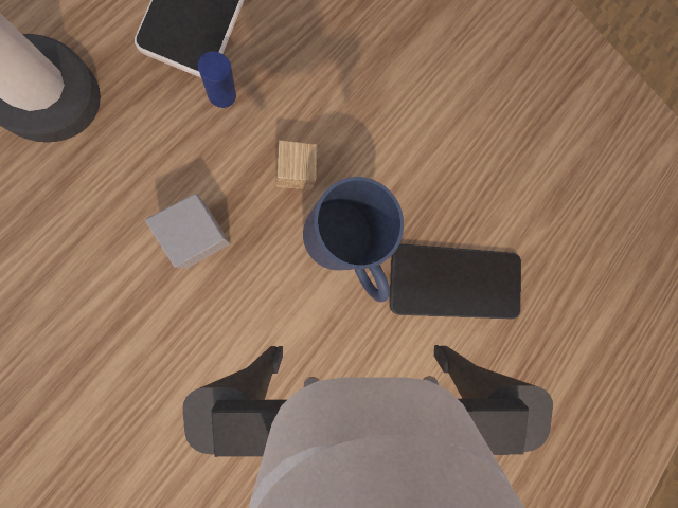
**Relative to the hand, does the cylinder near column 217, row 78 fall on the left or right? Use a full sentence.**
In the photo, the cylinder near column 217, row 78 is found to the left of the gripper.

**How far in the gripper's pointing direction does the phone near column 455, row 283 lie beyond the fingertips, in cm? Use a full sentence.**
Only counting the approach direction, the phone near column 455, row 283 is forward of the fingertip plane by 21.7 centimetres.

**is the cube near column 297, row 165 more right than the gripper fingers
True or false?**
False

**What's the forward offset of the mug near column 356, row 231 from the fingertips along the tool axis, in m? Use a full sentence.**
The gripper's remaining advance to be level with the mug near column 356, row 231 is 0.213 metres.

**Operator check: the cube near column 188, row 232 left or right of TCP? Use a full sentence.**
With the gripper as reference, the cube near column 188, row 232 sits to the left.

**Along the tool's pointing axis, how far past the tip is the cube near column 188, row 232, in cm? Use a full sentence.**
Counting only the direction the gripper points, the cube near column 188, row 232 is ahead of the jaw tips by 14.0 centimetres.

